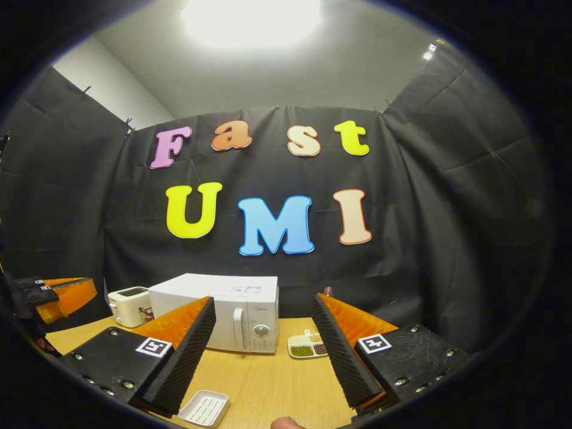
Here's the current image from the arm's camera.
How far are the small divided dish at (x=306, y=345) and the spot at pixel (x=336, y=183) from each other? In m, please.
~0.826 metres
How far are the spot at pixel (x=289, y=99) and the white microwave oven at (x=228, y=313) from each other? In m, please.
~2.603 metres
How far are the spot at pixel (x=263, y=295) and the spot at pixel (x=114, y=267) from each other? In m, please.
~0.941 metres
How far are the spot at pixel (x=183, y=177) and the spot at pixel (x=419, y=158) from each other? In m, please.
~1.260 metres
Work out how far the small divided dish at (x=306, y=345) is from the camera's viewpoint. In m, please.
~0.501 metres
camera to the white microwave oven at (x=228, y=313) distance pls
In m, please.
~0.460 metres
Which of the spot at pixel (x=336, y=183) and the spot at pixel (x=263, y=295) is the camera farther from?
The spot at pixel (x=336, y=183)
is the spot at pixel (x=419, y=158) nearer to camera compared to the spot at pixel (x=183, y=177)
(yes/no)
Yes
